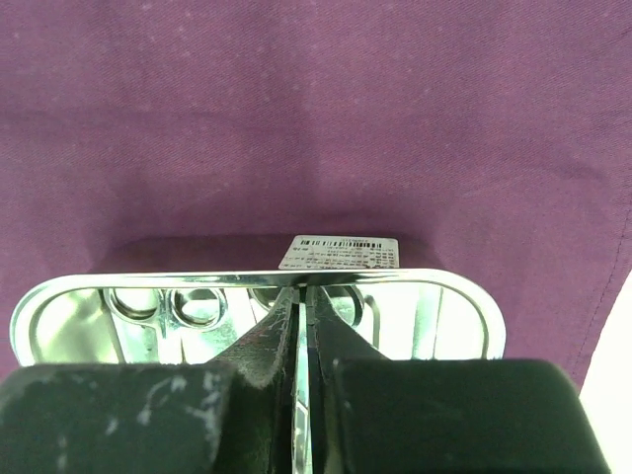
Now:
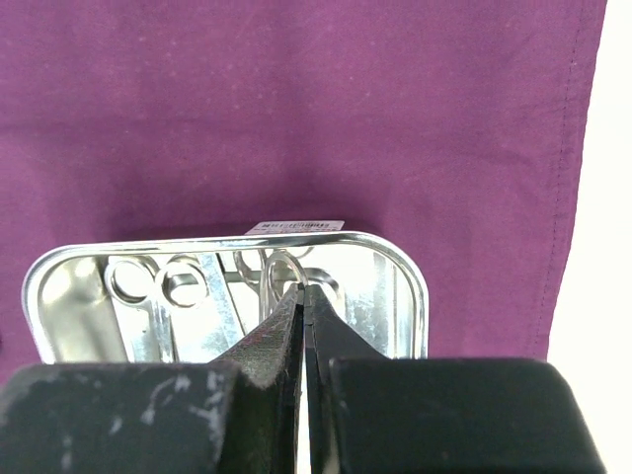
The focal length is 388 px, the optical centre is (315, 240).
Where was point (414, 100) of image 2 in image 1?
[482, 100]
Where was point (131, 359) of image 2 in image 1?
hidden
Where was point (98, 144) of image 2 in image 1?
[89, 140]
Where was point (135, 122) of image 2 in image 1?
[137, 114]
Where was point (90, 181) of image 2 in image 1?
[80, 184]
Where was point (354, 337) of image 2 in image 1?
on the gripper
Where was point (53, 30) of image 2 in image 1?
out of view
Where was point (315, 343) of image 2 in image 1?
on the gripper
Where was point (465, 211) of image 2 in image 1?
[523, 229]
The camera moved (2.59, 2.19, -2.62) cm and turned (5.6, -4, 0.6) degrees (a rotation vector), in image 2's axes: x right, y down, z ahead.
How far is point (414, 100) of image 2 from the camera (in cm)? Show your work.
Match in image 1: (482, 100)
Lens distortion: small
Corrected for the turn = (482, 100) rotated by (-5.6, 4, -0.6) degrees = (508, 136)
Shift in x = 508 - 414 = 94 px
Pixels from centre = 508 - 315 = 193 px
Depth = (focal length * move right - pixels from centre * move ahead) / shift = (388 * 2.59 - 193 * (-2.62)) / 94 = (1004.92 - (-505.66)) / 94 = 1510.58 / 94 = 16.1 cm
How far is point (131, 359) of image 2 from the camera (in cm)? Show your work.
Match in image 1: hidden, so can't triangulate
Estimated depth ≈ 21.0 cm
